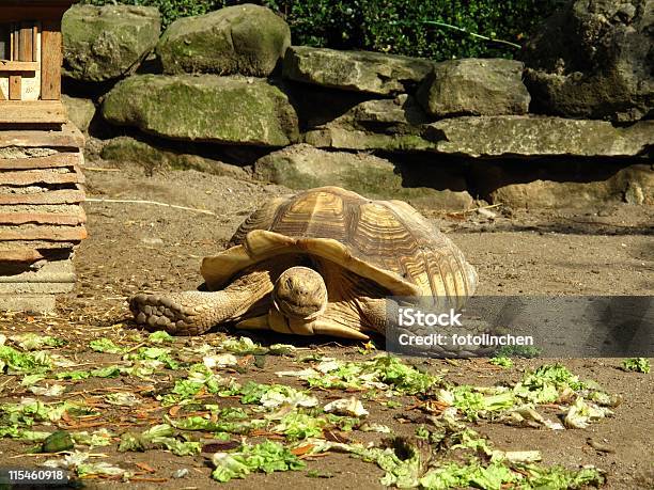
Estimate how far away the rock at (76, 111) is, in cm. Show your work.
Opposite edges: (83, 98), (83, 132)
True size ≈ 29.3 cm
Apparent size = 132 - 98 = 34 px
Focal length ≈ 1050 px
Depth = focal length * true size / apparent size = 1050 * 29.3 / 34 = 904.9 cm
